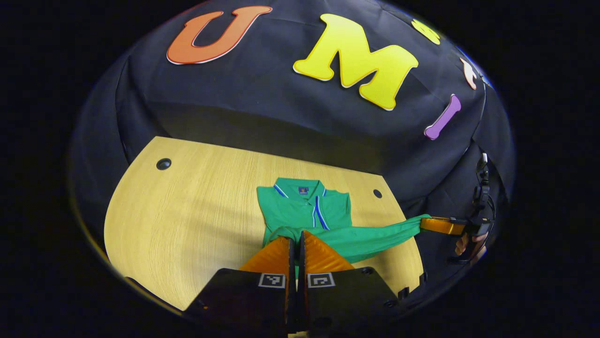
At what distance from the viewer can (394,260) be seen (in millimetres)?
329

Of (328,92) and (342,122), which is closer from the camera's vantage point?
(328,92)

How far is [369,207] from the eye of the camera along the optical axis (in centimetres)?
48.7

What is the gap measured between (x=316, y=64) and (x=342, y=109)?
17.7cm

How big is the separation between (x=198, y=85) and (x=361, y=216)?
678 millimetres

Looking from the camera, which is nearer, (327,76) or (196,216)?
(196,216)

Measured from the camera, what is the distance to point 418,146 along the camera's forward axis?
1.741 ft

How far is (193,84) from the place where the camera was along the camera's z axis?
27.3 cm

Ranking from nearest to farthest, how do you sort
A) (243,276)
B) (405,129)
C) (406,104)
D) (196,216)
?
(243,276), (196,216), (406,104), (405,129)

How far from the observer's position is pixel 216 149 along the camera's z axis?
1.510 ft

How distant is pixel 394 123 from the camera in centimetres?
44.6

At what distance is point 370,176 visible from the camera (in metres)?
0.65

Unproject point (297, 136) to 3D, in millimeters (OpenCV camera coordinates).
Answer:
(-3, -127, 469)

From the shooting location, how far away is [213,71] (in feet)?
0.87

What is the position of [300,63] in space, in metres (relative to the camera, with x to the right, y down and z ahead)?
(0.003, -0.316, 0.291)

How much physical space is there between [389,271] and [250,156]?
632 mm

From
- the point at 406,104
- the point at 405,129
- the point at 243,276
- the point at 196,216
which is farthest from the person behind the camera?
the point at 405,129

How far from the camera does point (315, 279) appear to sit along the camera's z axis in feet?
0.20

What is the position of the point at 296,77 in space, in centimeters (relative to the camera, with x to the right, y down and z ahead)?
(-0.8, -28.2, 32.4)

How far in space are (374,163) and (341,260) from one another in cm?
61.8

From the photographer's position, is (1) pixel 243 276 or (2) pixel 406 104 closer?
(1) pixel 243 276

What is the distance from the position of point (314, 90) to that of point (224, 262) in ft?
1.69

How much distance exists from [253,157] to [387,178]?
672 mm
